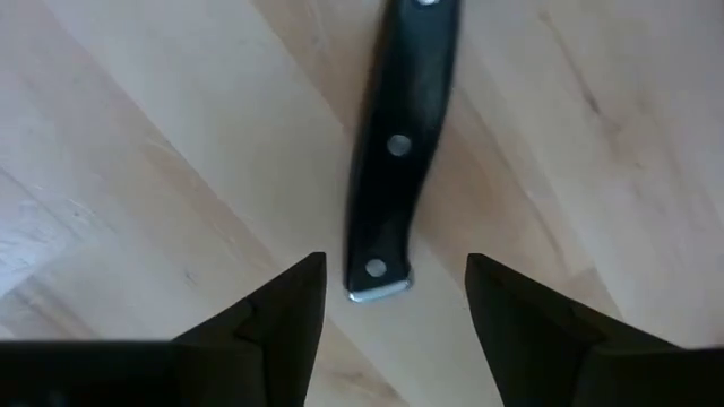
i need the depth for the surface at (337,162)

Roughly 113mm.

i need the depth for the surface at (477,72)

Roughly 107mm.

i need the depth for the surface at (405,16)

Roughly 95mm.

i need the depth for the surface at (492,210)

Roughly 121mm.

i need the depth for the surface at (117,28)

Roughly 98mm.

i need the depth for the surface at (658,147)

Roughly 117mm.

